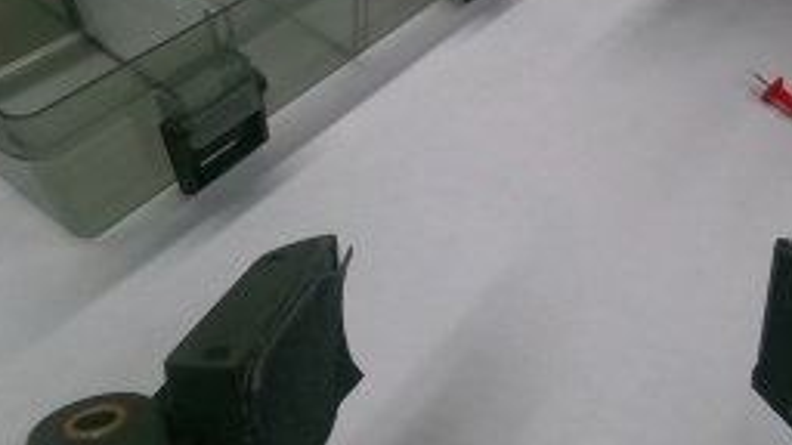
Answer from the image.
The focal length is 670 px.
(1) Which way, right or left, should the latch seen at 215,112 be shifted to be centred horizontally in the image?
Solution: Right
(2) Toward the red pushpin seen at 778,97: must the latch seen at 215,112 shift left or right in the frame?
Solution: Right
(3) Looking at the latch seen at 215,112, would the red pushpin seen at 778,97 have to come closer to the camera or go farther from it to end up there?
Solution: Closer
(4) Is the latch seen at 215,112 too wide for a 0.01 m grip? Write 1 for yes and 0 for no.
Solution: 1
